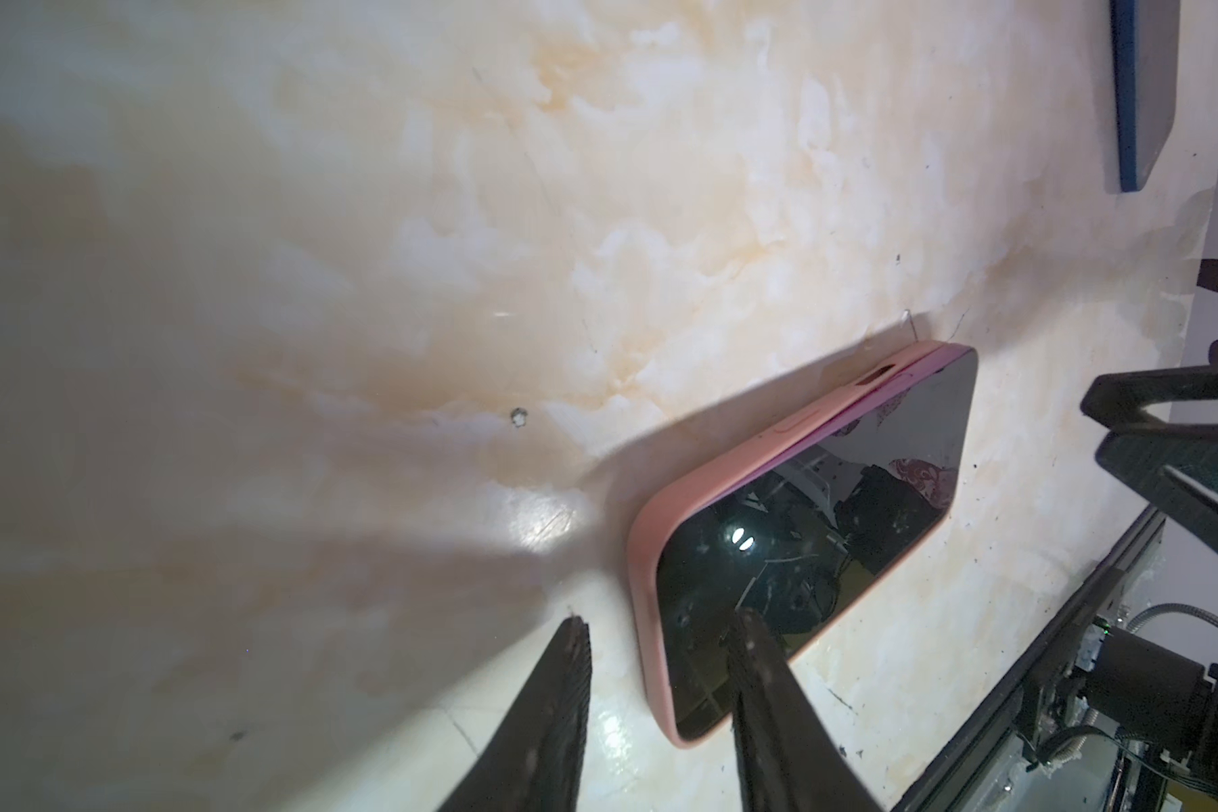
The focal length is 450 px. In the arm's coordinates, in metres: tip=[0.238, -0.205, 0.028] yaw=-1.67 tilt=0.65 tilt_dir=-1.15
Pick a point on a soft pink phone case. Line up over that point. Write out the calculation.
Soft pink phone case: at (926, 356)
Where the gripper would land: (605, 597)
Gap right in the image ≈ 0.115 m
Gap up in the image ≈ 0.050 m
Image right, in the arm's axes = (cos(yaw), sin(yaw)) = (cos(-1.67), sin(-1.67)) = (-0.099, -0.995)
Image up, in the arm's axes = (-sin(yaw), cos(yaw)) = (0.995, -0.099)
Move = gap right × image right + gap up × image up = 0.115 × (-0.099, -0.995) + 0.050 × (0.995, -0.099) = (0.038, -0.119) m
New position = tip + move = (0.238, -0.205) + (0.038, -0.119) = (0.276, -0.324) m
Distance to move = √(0.038² + (-0.119)²) = 0.125 m
Already lined up (within 0.02 m)? 0.125 ≥ 0.02, so no
